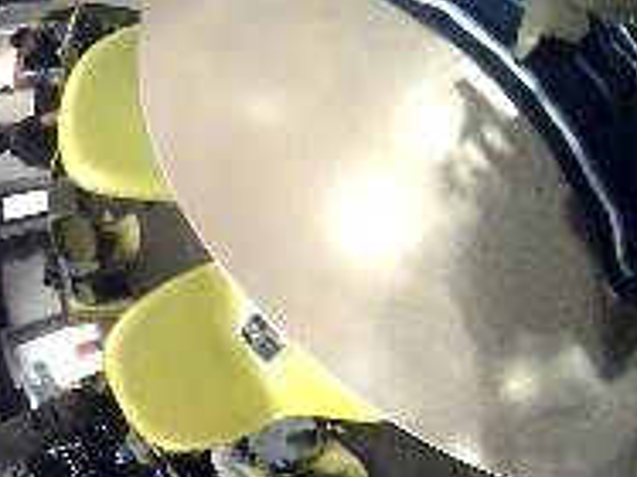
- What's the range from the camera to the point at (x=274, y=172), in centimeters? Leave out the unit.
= 15.2
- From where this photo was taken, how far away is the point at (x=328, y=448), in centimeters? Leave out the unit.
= 104.3
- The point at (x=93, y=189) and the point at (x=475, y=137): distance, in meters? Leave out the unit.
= 0.491
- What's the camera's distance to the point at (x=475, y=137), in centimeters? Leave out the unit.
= 9.4
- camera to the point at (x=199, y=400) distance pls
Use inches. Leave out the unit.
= 20.8
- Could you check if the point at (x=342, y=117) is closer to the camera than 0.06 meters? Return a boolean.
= False
